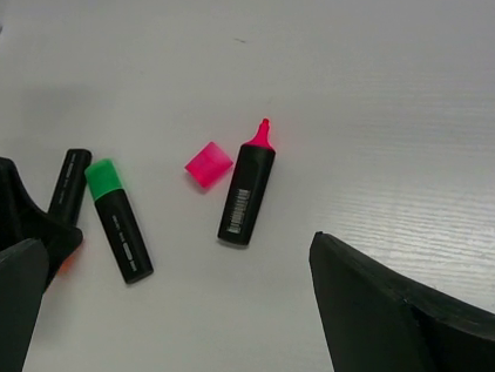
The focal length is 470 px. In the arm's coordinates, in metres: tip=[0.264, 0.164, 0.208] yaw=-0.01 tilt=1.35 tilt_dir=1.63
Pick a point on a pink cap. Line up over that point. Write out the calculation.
Pink cap: at (212, 161)
Going straight down, the gripper lands at: (277, 334)
Offset right in the picture ~ -0.034 m
Offset up in the picture ~ 0.128 m
Picture right, in the arm's axes = (cos(yaw), sin(yaw)) = (cos(-0.01), sin(-0.01)) = (1.000, -0.010)
Picture up, in the arm's axes = (-sin(yaw), cos(yaw)) = (0.010, 1.000)
Move = offset right * picture right + offset up * picture up = -0.034 * (1.000, -0.010) + 0.128 * (0.010, 1.000) = (-0.033, 0.128) m
Goal = tip + move = (0.264, 0.164) + (-0.033, 0.128) = (0.231, 0.292) m
Distance to move = sqrt((-0.033)**2 + 0.128**2) = 0.132 m
Lined up before moving (within 0.02 m)? 0.132 >= 0.02, so no
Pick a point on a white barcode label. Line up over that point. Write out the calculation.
White barcode label: at (242, 196)
Going straight down, the gripper lands at: (277, 334)
Offset right in the picture ~ -0.013 m
Offset up in the picture ~ 0.095 m
Picture right, in the arm's axes = (cos(yaw), sin(yaw)) = (cos(-0.01), sin(-0.01)) = (1.000, -0.010)
Picture up, in the arm's axes = (-sin(yaw), cos(yaw)) = (0.010, 1.000)
Move = offset right * picture right + offset up * picture up = -0.013 * (1.000, -0.010) + 0.095 * (0.010, 1.000) = (-0.012, 0.095) m
Goal = tip + move = (0.264, 0.164) + (-0.012, 0.095) = (0.252, 0.259) m
Distance to move = sqrt((-0.012)**2 + 0.095**2) = 0.096 m
Lined up before moving (within 0.02 m)? 0.096 >= 0.02, so no
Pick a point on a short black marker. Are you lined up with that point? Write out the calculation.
Short black marker: at (106, 189)
Going straight down, the gripper lands at: (277, 334)
Offset right in the picture ~ -0.122 m
Offset up in the picture ~ 0.117 m
Picture right, in the arm's axes = (cos(yaw), sin(yaw)) = (cos(-0.01), sin(-0.01)) = (1.000, -0.010)
Picture up, in the arm's axes = (-sin(yaw), cos(yaw)) = (0.010, 1.000)
Move = offset right * picture right + offset up * picture up = -0.122 * (1.000, -0.010) + 0.117 * (0.010, 1.000) = (-0.121, 0.118) m
Goal = tip + move = (0.264, 0.164) + (-0.121, 0.118) = (0.143, 0.282) m
Distance to move = sqrt((-0.121)**2 + 0.118**2) = 0.169 m
Lined up (within 0.02 m)? 0.169 >= 0.02, so no
